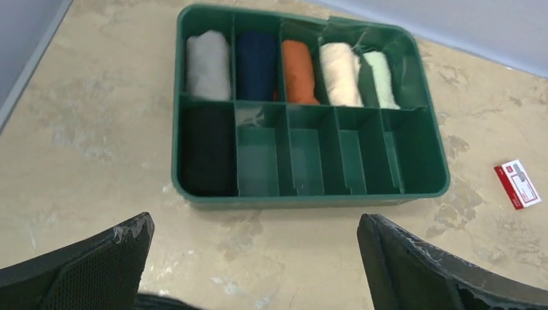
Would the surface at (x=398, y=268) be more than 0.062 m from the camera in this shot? yes
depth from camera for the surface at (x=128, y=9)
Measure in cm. 47.6 cm
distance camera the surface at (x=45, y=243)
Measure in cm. 35.1 cm
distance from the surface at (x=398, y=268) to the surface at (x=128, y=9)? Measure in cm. 49.8 cm
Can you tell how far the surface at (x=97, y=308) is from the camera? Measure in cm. 10.1 cm
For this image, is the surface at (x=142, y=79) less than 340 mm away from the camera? no
